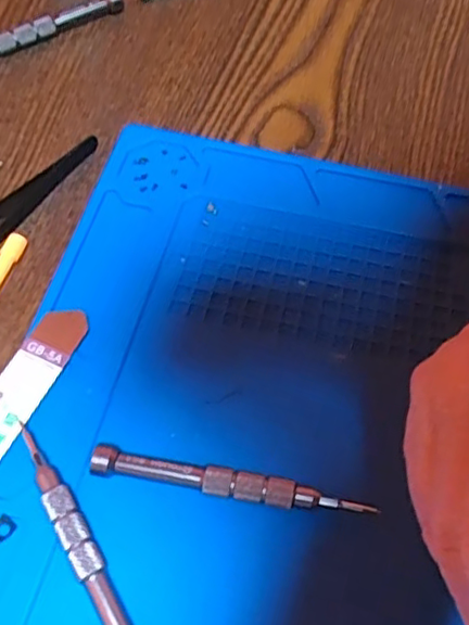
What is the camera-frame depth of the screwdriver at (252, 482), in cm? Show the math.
Edges: (91, 456), (378, 509)
True span parallel to the image plane: about 10.7 cm
Span in the image = sqrt((378 - 91)^2 + (509 - 456)^2) = 292 px
Focal length: about 660 px
Distance = focal length * true span / span in the image = 660 * 10.7 / 292 = 24.2 cm
